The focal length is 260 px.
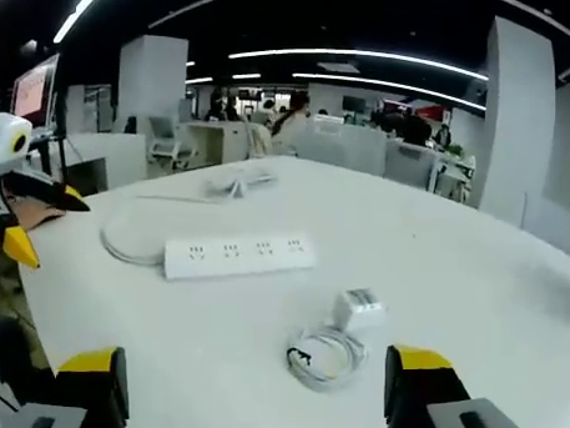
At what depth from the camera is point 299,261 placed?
14.26 inches

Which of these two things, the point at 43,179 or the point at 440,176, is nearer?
the point at 43,179

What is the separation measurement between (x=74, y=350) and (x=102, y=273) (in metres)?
0.139

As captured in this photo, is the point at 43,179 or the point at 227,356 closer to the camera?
the point at 227,356

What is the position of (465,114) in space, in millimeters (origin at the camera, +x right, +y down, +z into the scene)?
(3562, -2007, 3988)

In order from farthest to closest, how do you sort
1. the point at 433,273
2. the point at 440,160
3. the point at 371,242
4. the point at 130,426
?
the point at 440,160, the point at 371,242, the point at 433,273, the point at 130,426

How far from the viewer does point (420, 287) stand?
346 mm

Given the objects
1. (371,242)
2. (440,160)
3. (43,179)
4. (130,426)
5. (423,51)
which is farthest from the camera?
(423,51)

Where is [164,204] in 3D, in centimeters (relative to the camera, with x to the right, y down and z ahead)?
(-26.9, -2.6, 54.6)

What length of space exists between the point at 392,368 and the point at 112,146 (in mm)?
2292

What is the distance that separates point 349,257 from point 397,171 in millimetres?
1738

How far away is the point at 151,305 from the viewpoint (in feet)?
0.832

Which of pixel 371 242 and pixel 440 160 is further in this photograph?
pixel 440 160

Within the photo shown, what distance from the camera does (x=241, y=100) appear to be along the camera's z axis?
4793mm

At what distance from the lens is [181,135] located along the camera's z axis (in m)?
3.201

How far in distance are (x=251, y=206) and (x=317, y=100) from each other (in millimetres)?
5052

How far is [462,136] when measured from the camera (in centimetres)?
411.9

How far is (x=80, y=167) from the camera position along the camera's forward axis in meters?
1.496

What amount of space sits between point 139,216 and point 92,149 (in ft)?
5.805

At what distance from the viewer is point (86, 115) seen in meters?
3.735

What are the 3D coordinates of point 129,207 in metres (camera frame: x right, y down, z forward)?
(-0.342, -0.020, 0.511)

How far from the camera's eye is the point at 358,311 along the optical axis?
244mm

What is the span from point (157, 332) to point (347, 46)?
5.136 meters
